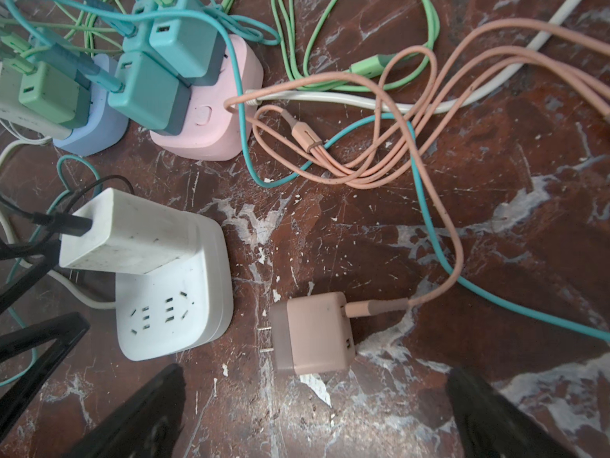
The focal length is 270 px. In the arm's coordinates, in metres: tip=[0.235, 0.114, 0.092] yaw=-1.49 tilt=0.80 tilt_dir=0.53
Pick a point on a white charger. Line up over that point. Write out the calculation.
White charger: pixel (129, 231)
Where the gripper would land: (358, 341)
Gap right in the picture ≈ -0.113 m
Gap up in the picture ≈ 0.060 m
Picture right, in the arm's axes = (cos(yaw), sin(yaw)) = (cos(-1.49), sin(-1.49)) = (0.081, -0.997)
Picture up, in the arm's axes = (-sin(yaw), cos(yaw)) = (0.997, 0.081)
Move = gap right · picture right + gap up · picture up = -0.113 · (0.081, -0.997) + 0.060 · (0.997, 0.081) = (0.051, 0.118) m
Target = tip + move = (0.235, 0.114) + (0.051, 0.118) = (0.286, 0.232) m
Distance to move = √(0.051² + 0.118²) = 0.129 m
Lined up before the move (within 0.02 m)? 0.129 ≥ 0.02, so no
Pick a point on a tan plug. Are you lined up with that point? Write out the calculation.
Tan plug: pixel (317, 333)
Where the gripper would land: (358, 341)
Gap right in the picture ≈ -0.021 m
Gap up in the picture ≈ 0.006 m
Picture right, in the arm's axes = (cos(yaw), sin(yaw)) = (cos(-1.49), sin(-1.49)) = (0.081, -0.997)
Picture up, in the arm's axes = (-sin(yaw), cos(yaw)) = (0.997, 0.081)
Move = gap right · picture right + gap up · picture up = -0.021 · (0.081, -0.997) + 0.006 · (0.997, 0.081) = (0.004, 0.021) m
Target = tip + move = (0.235, 0.114) + (0.004, 0.021) = (0.239, 0.135) m
Distance to move = √(0.004² + 0.021²) = 0.021 m
Lined up (within 0.02 m)? 0.021 ≥ 0.02, so no
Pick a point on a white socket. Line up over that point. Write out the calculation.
White socket: pixel (174, 309)
Where the gripper would land: (358, 341)
Gap right in the picture ≈ -0.131 m
Gap up in the picture ≈ 0.017 m
Picture right, in the arm's axes = (cos(yaw), sin(yaw)) = (cos(-1.49), sin(-1.49)) = (0.081, -0.997)
Picture up, in the arm's axes = (-sin(yaw), cos(yaw)) = (0.997, 0.081)
Move = gap right · picture right + gap up · picture up = -0.131 · (0.081, -0.997) + 0.017 · (0.997, 0.081) = (0.006, 0.132) m
Target = tip + move = (0.235, 0.114) + (0.006, 0.132) = (0.241, 0.246) m
Distance to move = √(0.006² + 0.132²) = 0.132 m
Lined up before the move (within 0.02 m)? 0.132 ≥ 0.02, so no
